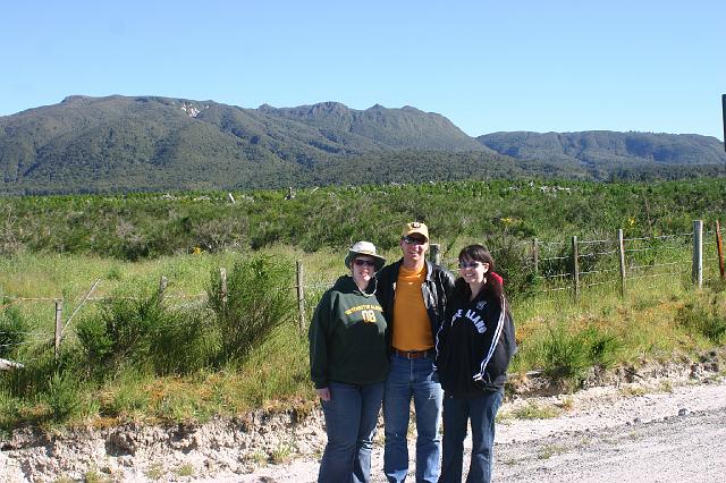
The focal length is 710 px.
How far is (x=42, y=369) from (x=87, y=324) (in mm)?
598

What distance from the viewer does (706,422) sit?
729 centimetres

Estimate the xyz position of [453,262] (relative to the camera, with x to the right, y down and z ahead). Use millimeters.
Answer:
(1551, 361, 12188)

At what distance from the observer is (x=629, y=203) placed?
1251 inches

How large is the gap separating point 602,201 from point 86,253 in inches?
863

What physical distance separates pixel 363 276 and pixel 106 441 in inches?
127

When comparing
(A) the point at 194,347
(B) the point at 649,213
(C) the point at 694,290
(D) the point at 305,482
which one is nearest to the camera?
(D) the point at 305,482

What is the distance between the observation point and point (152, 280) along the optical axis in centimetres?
1529

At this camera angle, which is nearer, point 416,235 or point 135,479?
point 416,235

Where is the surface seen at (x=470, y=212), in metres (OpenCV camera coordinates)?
(4.50, -1.21, 29.72)

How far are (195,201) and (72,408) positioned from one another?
29.5 metres

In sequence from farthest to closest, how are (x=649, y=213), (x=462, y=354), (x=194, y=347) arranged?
(x=649, y=213) → (x=194, y=347) → (x=462, y=354)

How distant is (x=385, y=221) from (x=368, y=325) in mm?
22387

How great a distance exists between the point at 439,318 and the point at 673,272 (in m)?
9.61

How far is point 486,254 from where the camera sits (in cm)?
483

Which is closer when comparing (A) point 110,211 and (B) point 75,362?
(B) point 75,362

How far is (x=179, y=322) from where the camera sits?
26.2 feet

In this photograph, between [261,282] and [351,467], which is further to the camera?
[261,282]

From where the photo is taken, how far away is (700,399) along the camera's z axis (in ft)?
26.7

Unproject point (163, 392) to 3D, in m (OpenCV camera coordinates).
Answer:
(-1.98, 1.51, 7.04)

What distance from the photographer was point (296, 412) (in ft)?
23.5

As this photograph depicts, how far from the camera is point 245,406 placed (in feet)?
23.2

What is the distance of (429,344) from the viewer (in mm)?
4996
